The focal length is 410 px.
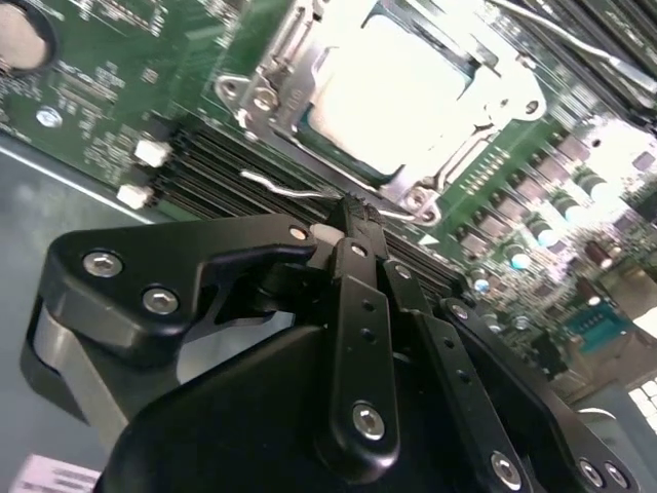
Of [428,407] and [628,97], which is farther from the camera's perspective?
[628,97]

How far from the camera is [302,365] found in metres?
0.08

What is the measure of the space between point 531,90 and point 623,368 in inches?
5.42

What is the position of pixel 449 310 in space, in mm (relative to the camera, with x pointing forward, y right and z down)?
(115, 35, 19)

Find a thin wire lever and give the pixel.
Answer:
(293,193)

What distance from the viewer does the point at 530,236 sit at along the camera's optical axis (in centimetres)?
17.9

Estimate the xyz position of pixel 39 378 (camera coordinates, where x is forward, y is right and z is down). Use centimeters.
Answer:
(7.7, -5.5, 2.6)

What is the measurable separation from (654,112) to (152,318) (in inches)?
6.63

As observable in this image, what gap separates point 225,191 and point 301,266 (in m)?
0.07

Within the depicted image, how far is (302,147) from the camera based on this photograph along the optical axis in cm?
15.2

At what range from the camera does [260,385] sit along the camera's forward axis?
0.223 ft

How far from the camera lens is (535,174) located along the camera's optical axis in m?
0.16

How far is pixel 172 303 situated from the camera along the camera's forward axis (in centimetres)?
7.0

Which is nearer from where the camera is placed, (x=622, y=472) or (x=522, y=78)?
(x=622, y=472)

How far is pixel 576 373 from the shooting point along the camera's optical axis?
0.20 meters

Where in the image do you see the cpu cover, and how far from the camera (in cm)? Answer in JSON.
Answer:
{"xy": [282, 67], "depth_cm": 13.5}

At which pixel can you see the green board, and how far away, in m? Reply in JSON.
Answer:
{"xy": [92, 81], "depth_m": 0.144}

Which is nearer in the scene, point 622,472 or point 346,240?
point 622,472

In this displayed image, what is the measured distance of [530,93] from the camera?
0.14 metres

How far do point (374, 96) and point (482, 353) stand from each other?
0.09m
